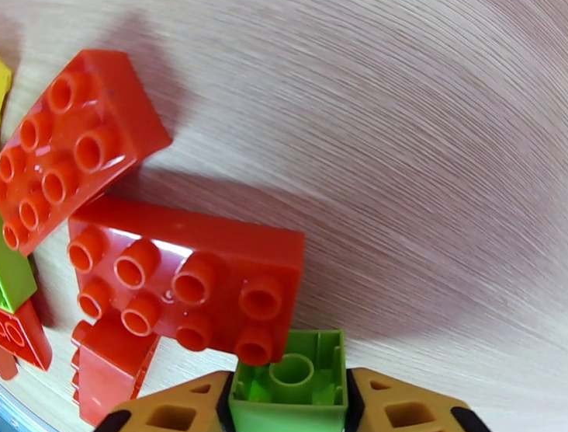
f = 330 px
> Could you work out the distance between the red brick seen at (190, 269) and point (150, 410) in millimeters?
37
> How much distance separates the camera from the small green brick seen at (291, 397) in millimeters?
79
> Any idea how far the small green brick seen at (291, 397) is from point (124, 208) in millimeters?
68
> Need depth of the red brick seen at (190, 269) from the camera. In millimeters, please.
68
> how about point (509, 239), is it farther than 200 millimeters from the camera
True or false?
False.
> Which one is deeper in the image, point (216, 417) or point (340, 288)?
point (340, 288)
